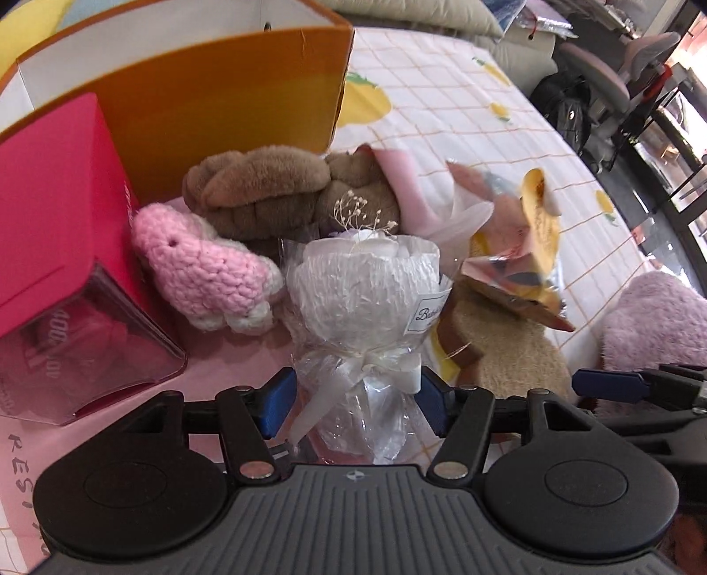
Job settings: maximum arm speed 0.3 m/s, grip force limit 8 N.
Of the spot at pixel x=577, y=129 and the spot at pixel x=210, y=295, which sits deeper in the scene? Reply in plain English. Probably the spot at pixel x=577, y=129.
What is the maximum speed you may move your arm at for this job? 0.3 m/s
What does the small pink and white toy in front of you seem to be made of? It seems to be crocheted or knitted from yarn.
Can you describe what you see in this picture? A black gripper with blue fingertips is at a small white wrapped bouquet on a cluttered table with soft toys, a red box, an orange box and a shiny snack-style packet, with an office chair in the background.
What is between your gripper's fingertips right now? A white bouquet wrapped in clear plastic
Now determine: the spot at pixel x=356, y=17 or the white cellophane-wrapped bouquet at x=366, y=283, which is farther from the camera? Reply in plain English. the spot at pixel x=356, y=17
